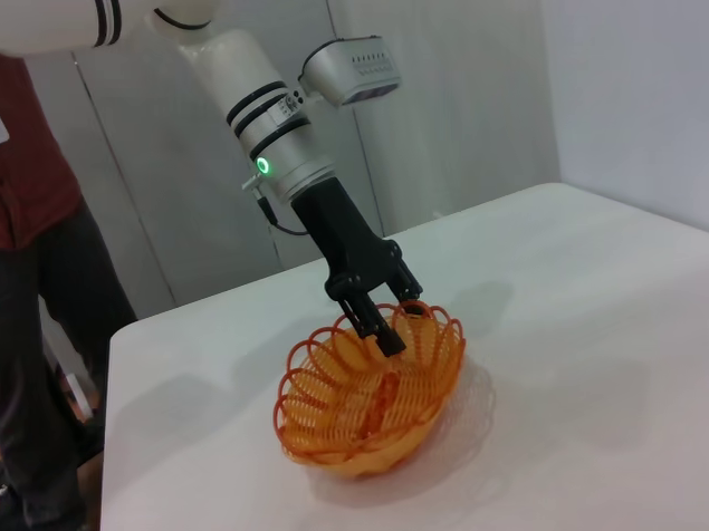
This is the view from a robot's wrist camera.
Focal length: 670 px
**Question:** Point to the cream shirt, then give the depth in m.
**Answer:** I don't see a cream shirt.

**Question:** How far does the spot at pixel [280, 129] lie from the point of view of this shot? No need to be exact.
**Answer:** 0.49 m

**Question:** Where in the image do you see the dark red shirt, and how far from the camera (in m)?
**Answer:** [30, 221], 1.27 m

